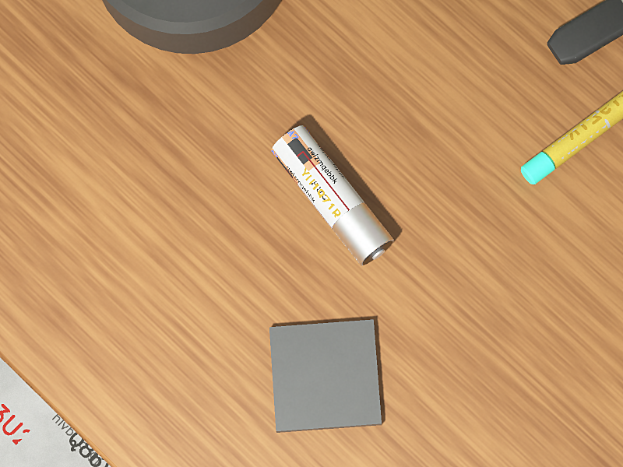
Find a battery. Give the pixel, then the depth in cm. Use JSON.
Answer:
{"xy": [332, 195], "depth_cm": 78.1}

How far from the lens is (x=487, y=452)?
0.773 meters

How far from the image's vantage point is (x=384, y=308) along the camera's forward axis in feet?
2.585

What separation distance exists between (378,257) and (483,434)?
8.8 centimetres

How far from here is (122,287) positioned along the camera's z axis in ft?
2.605

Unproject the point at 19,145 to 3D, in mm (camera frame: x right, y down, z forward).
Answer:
(-130, -39, 810)

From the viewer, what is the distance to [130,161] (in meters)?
0.806

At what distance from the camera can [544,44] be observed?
0.812 metres

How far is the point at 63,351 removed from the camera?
789 mm

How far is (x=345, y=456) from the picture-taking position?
775mm

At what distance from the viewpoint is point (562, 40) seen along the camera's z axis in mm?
804

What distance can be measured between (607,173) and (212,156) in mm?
175

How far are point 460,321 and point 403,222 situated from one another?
0.166 ft

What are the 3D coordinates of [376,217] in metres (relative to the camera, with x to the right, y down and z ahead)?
(0.028, -0.007, 0.786)

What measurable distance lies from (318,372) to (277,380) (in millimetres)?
18
